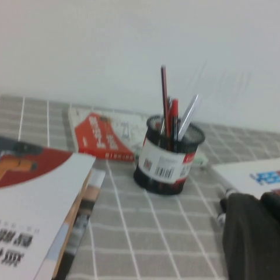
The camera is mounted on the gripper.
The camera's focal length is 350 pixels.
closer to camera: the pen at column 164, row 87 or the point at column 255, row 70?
Closer: the pen at column 164, row 87
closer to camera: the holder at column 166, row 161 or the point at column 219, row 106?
Closer: the holder at column 166, row 161
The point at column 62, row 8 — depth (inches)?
Its depth is about 26.6 in.
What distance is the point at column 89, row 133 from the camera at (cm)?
Roughly 64.0 cm from the viewpoint.
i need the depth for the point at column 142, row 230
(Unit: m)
It's 0.462 m away.
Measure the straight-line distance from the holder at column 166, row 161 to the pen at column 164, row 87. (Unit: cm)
Looks like 11.4 cm.
